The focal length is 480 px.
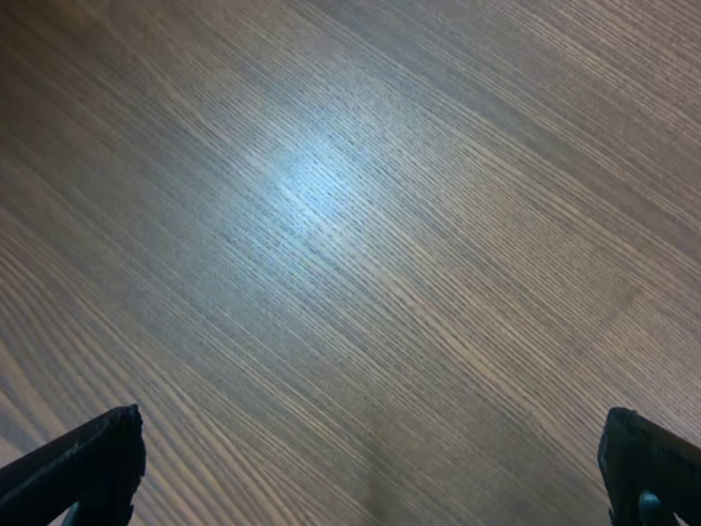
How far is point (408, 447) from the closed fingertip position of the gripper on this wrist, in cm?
19.0

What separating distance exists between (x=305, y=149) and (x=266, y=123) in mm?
31

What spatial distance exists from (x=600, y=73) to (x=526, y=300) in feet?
0.482

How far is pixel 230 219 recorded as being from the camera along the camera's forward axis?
0.965 feet

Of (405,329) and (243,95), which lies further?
(243,95)

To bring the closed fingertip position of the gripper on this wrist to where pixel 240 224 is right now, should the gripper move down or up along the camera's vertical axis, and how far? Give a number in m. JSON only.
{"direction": "up", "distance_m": 0.058}

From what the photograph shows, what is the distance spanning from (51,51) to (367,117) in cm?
21.5

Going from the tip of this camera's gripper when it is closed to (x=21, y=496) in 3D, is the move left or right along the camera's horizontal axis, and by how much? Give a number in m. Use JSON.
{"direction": "left", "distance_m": 0.049}

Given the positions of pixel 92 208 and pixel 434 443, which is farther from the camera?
pixel 92 208

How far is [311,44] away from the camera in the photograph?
0.992 ft

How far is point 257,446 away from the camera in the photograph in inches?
10.93

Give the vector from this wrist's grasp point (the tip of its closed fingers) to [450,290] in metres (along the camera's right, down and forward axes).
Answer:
(0.055, -0.018, 0.181)

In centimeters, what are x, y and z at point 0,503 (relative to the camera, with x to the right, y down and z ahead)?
(-4.5, 3.1, 6.3)

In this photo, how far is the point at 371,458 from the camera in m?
0.270

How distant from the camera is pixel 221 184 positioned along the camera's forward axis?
0.297 metres

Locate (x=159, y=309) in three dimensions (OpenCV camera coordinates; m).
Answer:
(-0.115, 0.028, 0.293)

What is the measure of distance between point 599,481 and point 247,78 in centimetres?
31.8

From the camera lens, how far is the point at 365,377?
275 mm

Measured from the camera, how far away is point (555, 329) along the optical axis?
267mm

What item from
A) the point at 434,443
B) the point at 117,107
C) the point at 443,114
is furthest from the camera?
the point at 117,107

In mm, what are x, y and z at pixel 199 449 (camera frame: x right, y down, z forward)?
(-88, 109, 281)

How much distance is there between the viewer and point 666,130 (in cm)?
27.2

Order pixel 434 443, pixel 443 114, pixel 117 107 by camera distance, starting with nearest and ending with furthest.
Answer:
pixel 434 443, pixel 443 114, pixel 117 107

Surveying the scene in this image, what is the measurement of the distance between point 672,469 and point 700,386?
239 mm

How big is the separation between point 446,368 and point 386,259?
0.238ft

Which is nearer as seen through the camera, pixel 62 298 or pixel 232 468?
pixel 232 468

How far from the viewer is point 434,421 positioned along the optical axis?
10.58 inches
